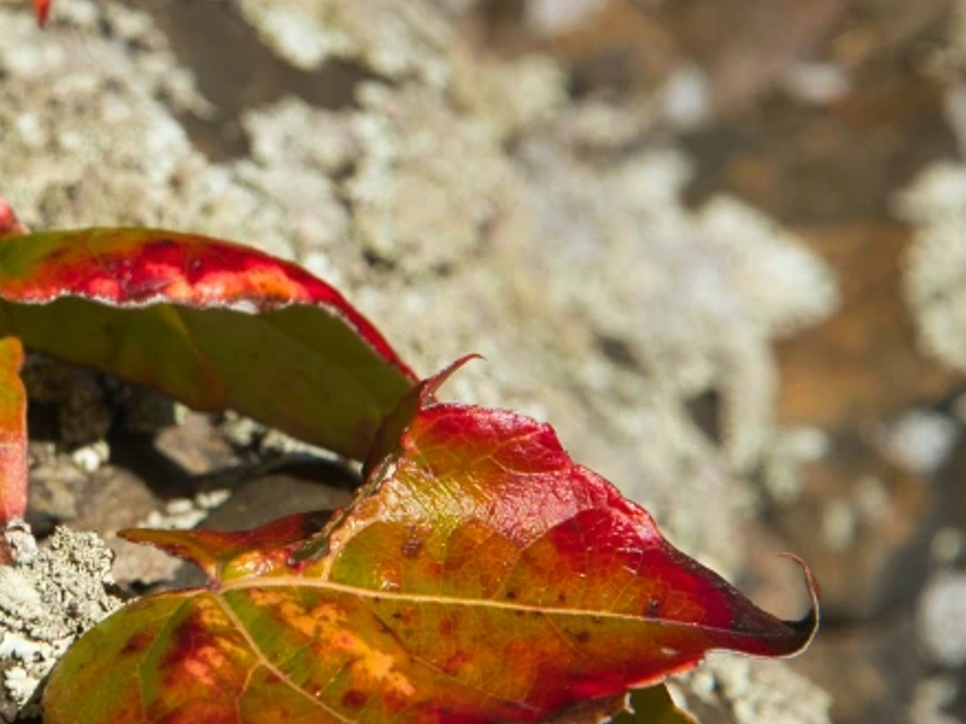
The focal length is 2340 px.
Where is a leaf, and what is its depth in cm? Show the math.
Location: (394, 623)
Edges: (45, 716), (810, 623)
Size in the image = √((810 − 45)² + (716 − 623)²) = 771 px
Actual size ≈ 5.1 cm
Depth = focal length × actual size ÷ size in the image = 2340 × 5.1 ÷ 771 = 15.5 cm
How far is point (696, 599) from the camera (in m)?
0.155
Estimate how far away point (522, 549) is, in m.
0.160
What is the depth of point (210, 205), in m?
0.228
